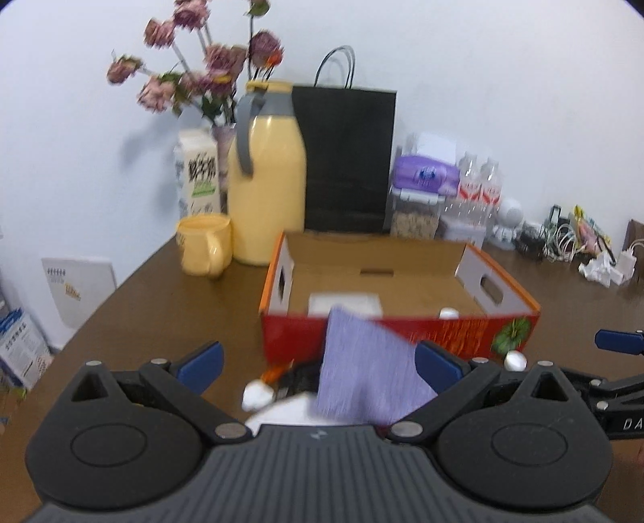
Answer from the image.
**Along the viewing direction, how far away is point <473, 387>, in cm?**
~8 cm

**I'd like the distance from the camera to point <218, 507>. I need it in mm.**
~36 mm

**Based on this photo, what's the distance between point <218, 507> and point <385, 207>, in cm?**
~62 cm

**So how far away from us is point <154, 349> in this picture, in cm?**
~31 cm

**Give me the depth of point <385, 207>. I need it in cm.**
~61 cm

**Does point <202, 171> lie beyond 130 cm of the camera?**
no

